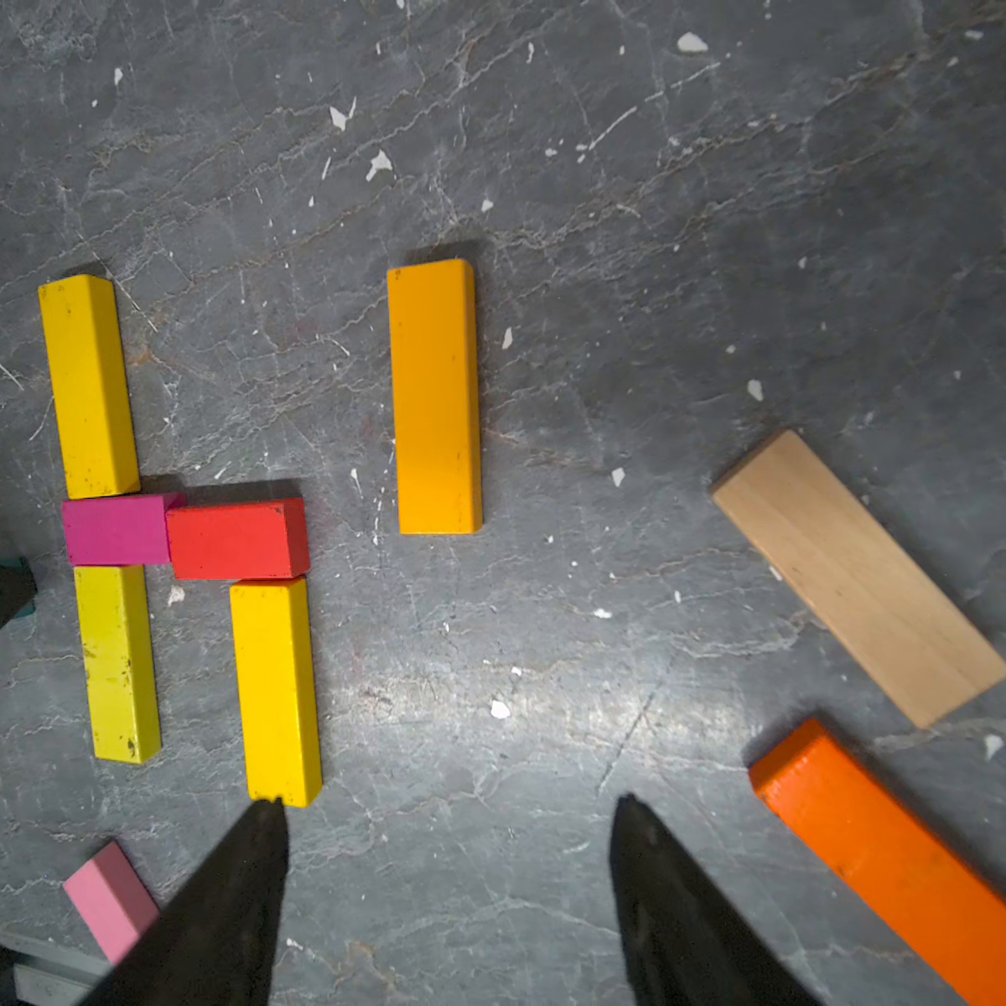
What's the minimum gripper opening that fits around the red block seen at column 236, row 539?
2.9 centimetres
How far apart are the red block seen at column 236, row 539 and the orange bar seen at column 935, row 903 in real space, point to point?
26.9 centimetres
Guess how far the red block seen at column 236, row 539 is from the lens.
23.3 centimetres
Range to the orange bar?
17.6 centimetres
